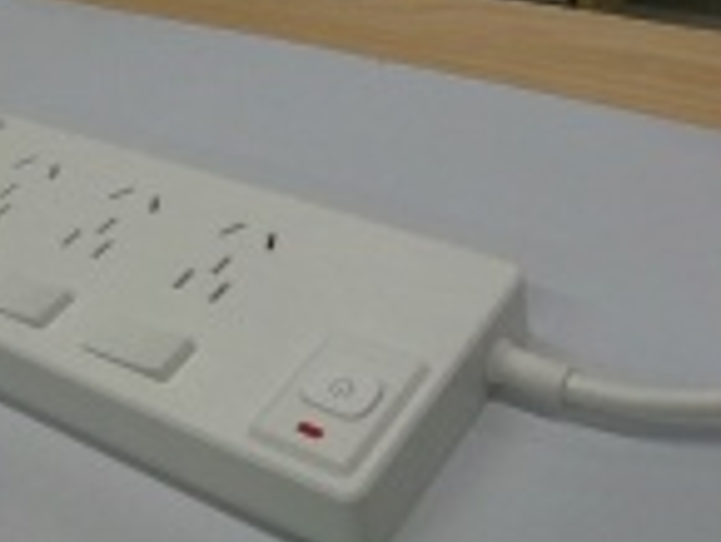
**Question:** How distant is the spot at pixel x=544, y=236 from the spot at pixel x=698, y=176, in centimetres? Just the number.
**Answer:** 5.6

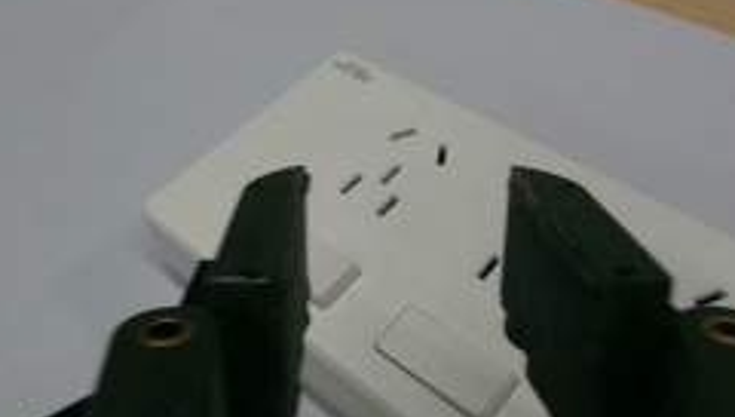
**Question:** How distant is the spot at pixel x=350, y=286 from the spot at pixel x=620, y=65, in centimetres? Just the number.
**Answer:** 14.4

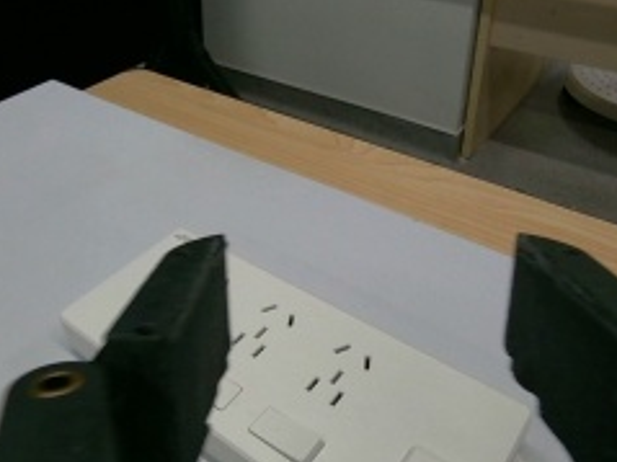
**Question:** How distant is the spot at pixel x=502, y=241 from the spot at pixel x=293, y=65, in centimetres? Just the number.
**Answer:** 136.6

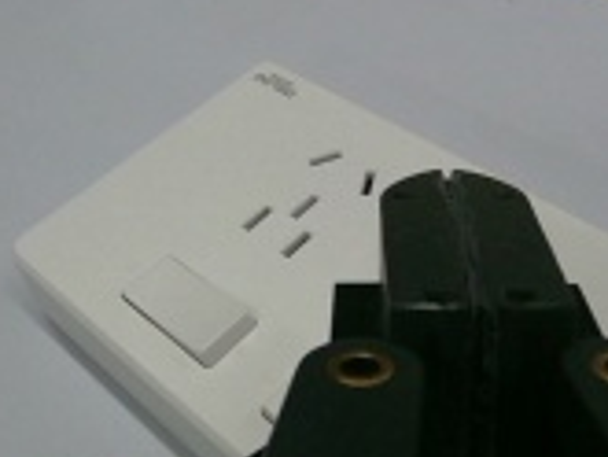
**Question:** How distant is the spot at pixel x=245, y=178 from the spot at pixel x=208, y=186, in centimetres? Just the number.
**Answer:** 0.9

